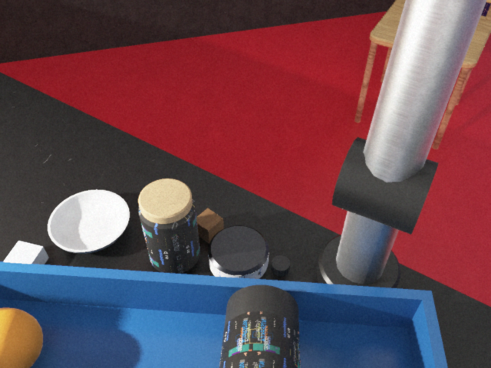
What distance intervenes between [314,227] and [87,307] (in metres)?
0.345

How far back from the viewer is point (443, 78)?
1.418 feet

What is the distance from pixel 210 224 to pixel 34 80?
225.6 centimetres

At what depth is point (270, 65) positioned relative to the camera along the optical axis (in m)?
2.697

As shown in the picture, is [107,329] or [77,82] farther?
[77,82]

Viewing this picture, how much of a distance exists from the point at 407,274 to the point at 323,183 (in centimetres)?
140.4

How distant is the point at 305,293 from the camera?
1.923 ft

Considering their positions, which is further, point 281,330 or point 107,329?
point 107,329

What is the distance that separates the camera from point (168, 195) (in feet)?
2.022

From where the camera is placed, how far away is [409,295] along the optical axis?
1.905 feet

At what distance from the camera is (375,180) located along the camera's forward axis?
50.8 centimetres

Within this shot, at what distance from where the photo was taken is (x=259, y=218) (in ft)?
2.483

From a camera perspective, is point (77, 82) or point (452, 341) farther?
point (77, 82)

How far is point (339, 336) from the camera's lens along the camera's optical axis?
0.621 meters

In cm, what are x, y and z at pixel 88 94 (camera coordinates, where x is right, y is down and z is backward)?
(-81.0, -46.1, -251.0)

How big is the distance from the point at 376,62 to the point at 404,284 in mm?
2260

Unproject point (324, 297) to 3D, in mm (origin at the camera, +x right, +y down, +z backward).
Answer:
(96, 137, -589)
